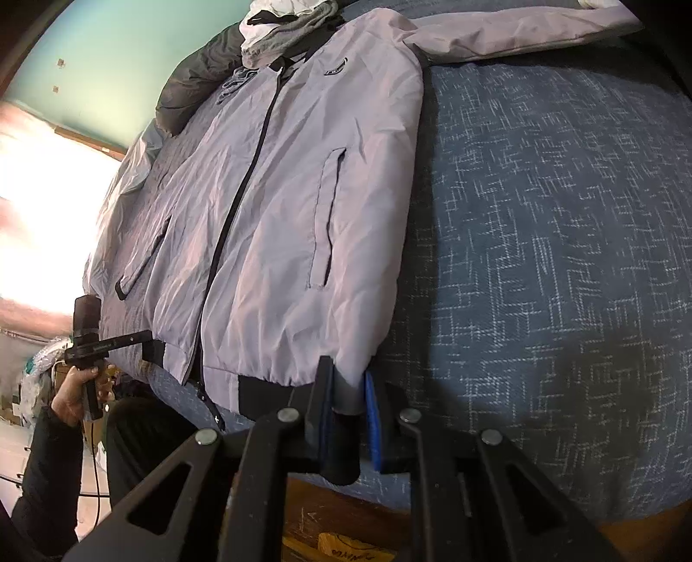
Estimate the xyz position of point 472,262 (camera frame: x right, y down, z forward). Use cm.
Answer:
(6.9, -1.8, 13.2)

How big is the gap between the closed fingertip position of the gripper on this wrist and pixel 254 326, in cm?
9.0

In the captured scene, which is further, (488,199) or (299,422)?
(488,199)

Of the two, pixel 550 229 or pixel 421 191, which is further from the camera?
pixel 421 191

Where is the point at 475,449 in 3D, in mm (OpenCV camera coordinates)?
(40, 47, 65)

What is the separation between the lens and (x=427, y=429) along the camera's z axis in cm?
7.2

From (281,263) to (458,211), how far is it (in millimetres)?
128

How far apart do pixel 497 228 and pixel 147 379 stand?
554 millimetres

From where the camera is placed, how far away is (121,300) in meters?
0.55

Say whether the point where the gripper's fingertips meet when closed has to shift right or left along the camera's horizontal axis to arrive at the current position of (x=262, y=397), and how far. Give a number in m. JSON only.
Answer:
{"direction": "left", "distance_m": 0.062}

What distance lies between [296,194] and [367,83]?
14.7cm

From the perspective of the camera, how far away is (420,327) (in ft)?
0.46

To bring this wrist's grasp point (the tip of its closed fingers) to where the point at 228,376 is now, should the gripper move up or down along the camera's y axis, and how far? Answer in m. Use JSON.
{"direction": "down", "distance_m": 0.032}

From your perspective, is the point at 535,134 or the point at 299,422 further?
the point at 535,134

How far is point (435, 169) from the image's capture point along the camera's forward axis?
159 mm

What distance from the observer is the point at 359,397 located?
0.376 feet

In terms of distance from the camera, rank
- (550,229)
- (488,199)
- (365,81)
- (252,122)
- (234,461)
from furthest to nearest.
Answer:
(252,122) → (365,81) → (488,199) → (550,229) → (234,461)

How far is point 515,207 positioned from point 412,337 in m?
0.10

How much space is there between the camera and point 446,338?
0.429 feet

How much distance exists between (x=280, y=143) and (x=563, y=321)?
30.6cm

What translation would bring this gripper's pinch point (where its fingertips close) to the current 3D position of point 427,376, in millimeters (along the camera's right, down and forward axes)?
(42, 6, 1)

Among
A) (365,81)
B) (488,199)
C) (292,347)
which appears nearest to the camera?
(488,199)

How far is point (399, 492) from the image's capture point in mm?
119

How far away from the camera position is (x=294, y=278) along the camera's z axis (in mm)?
186

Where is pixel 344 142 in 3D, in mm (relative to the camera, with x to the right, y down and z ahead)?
(-2, -134, 205)

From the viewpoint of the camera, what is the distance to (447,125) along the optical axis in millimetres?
162

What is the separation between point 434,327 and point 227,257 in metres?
0.21
